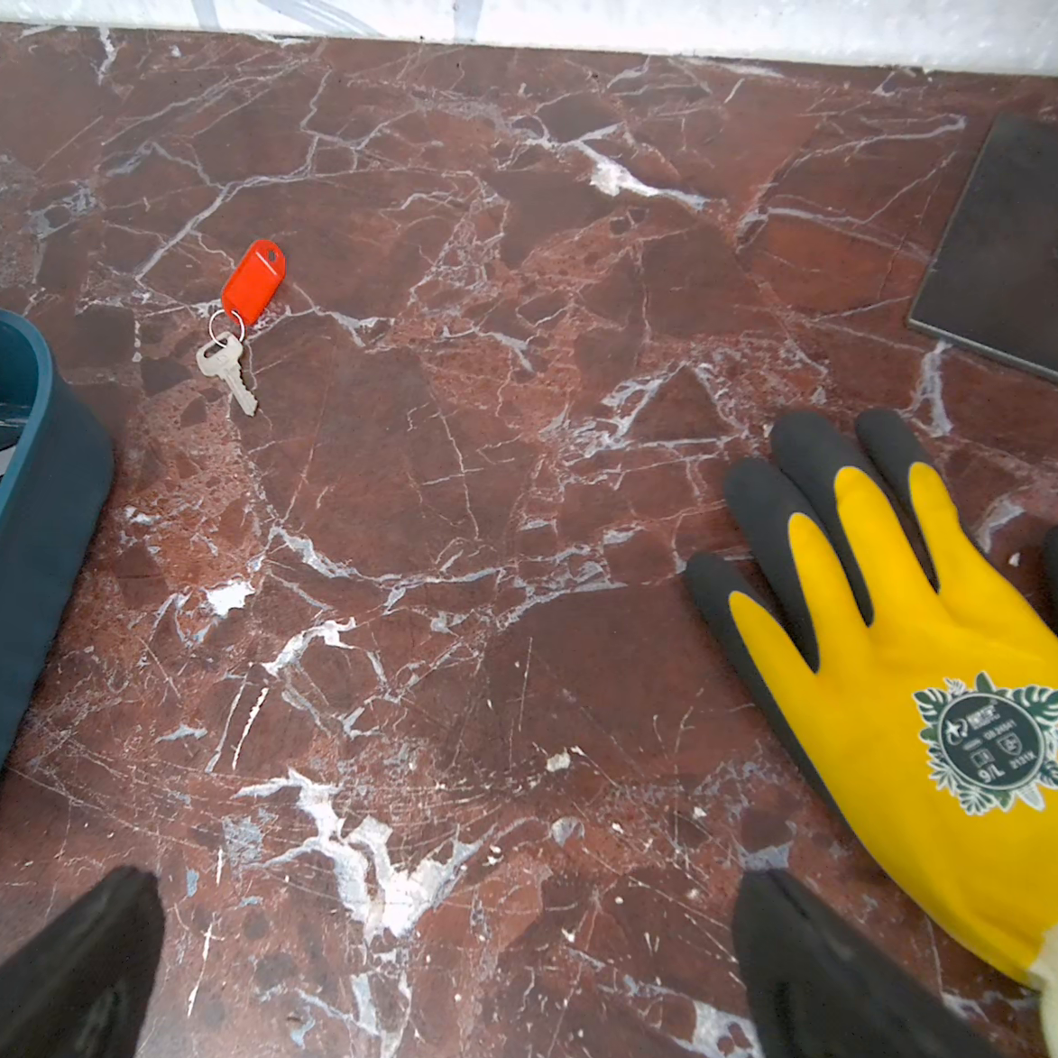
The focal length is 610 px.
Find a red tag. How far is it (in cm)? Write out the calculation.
Location: (252, 287)
Endpoints: (233, 315), (277, 247)
Size in pixels = √((277 - 233)² + (315 - 247)²) = 81 px
Actual size ≈ 4.6 cm
Depth = focal length × actual size / size in pixels = 610 × 4.6 / 81 = 34.6 cm
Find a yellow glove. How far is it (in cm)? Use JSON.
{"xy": [1003, 786], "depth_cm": 19.2}
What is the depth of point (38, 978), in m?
0.071
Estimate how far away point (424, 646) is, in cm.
25.6
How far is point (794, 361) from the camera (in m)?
0.286
